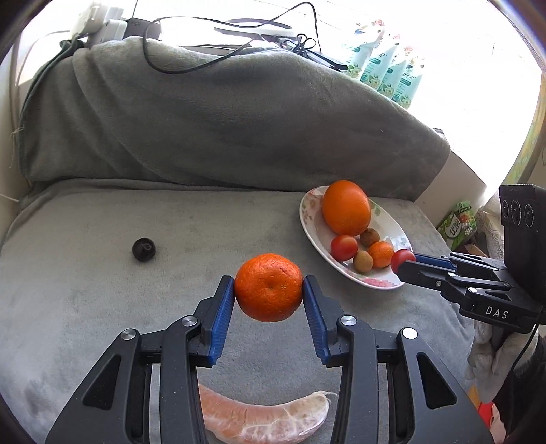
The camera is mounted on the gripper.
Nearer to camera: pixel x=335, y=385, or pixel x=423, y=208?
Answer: Pixel x=335, y=385
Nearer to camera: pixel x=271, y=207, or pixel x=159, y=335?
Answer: Pixel x=159, y=335
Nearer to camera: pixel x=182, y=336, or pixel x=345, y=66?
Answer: Pixel x=182, y=336
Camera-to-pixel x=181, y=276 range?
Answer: ~183 mm
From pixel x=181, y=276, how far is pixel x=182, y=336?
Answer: ~127 mm
